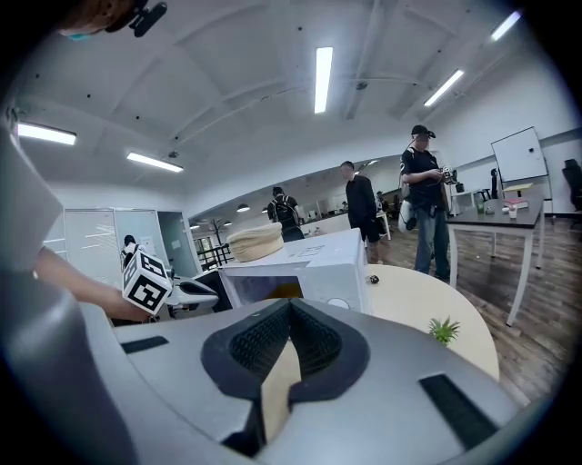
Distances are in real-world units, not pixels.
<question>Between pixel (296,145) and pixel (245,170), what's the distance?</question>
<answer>Straight line: 1.47 meters.</answer>
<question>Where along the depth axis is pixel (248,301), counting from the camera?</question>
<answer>I'd estimate 0.47 meters.</answer>
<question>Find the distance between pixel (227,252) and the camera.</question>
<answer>The camera is 3.78 meters from pixel (227,252).</answer>
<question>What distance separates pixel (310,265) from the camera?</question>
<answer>The camera is 0.24 meters from pixel (310,265).</answer>
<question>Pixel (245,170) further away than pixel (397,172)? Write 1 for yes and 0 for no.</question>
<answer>0</answer>
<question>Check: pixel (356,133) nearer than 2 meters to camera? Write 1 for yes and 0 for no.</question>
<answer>0</answer>
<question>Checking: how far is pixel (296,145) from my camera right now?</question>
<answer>3.20 meters, roughly.</answer>
